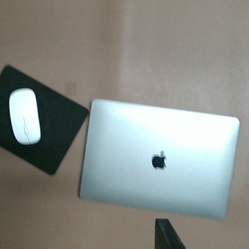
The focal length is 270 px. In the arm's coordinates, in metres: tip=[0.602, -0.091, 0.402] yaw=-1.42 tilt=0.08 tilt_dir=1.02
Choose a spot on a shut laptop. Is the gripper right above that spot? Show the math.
Shut laptop: at (161, 159)
Going straight down, the gripper lands at: (101, 145)
Offset right in the image ≈ 0.123 m
Offset up in the image ≈ -0.030 m
Image right, in the arm's axes = (cos(yaw), sin(yaw)) = (cos(-1.42), sin(-1.42)) = (0.150, -0.989)
Image up, in the arm's axes = (-sin(yaw), cos(yaw)) = (0.989, 0.150)
Move = offset right × image right + offset up × image up = 0.123 × (0.150, -0.989) + (-0.030) × (0.989, 0.150) = (-0.011, -0.126) m
New position = tip + move = (0.602, -0.091) + (-0.011, -0.126) = (0.591, -0.217) m
Distance to move = √((-0.011)² + (-0.126)²) = 0.126 m
Lined up (within 0.02 m)? 0.126 ≥ 0.02, so no
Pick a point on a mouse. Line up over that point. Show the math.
Mouse: at (24, 115)
Going straight down, the gripper lands at: (101, 145)
Offset right in the image ≈ -0.156 m
Offset up in the image ≈ 0.064 m
Image right, in the arm's axes = (cos(yaw), sin(yaw)) = (cos(-1.42), sin(-1.42)) = (0.150, -0.989)
Image up, in the arm's axes = (-sin(yaw), cos(yaw)) = (0.989, 0.150)
Move = offset right × image right + offset up × image up = -0.156 × (0.150, -0.989) + 0.064 × (0.989, 0.150) = (0.040, 0.164) m
New position = tip + move = (0.602, -0.091) + (0.040, 0.164) = (0.642, 0.073) m
Distance to move = √(0.040² + 0.164²) = 0.169 m
Lined up before moving (within 0.02 m)? 0.169 ≥ 0.02, so no
